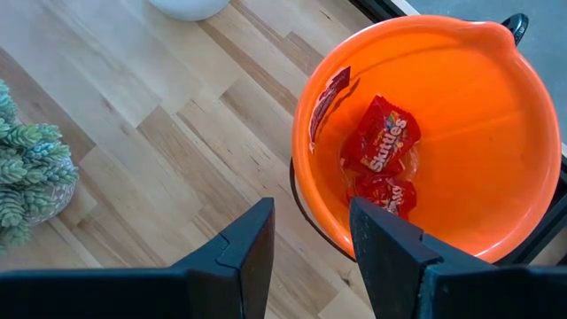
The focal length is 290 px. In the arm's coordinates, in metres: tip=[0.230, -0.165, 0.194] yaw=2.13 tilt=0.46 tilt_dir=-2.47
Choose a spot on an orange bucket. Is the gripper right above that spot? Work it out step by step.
Orange bucket: at (426, 124)
Where the gripper would land: (313, 200)
Error right in the image ≈ 0.115 m
Error up in the image ≈ 0.071 m
Image right, in the arm's axes = (cos(yaw), sin(yaw)) = (cos(2.13), sin(2.13)) = (-0.531, 0.848)
Image up, in the arm's axes = (-sin(yaw), cos(yaw)) = (-0.848, -0.531)
Move = error right · image right + error up · image up = 0.115 · (-0.531, 0.848) + 0.071 · (-0.848, -0.531) = (-0.121, 0.060) m
Target = tip + move = (0.230, -0.165) + (-0.121, 0.060) = (0.109, -0.105) m
Distance to move = √((-0.121)² + 0.060²) = 0.135 m
Lined up (within 0.02 m)? 0.135 ≥ 0.02, so no
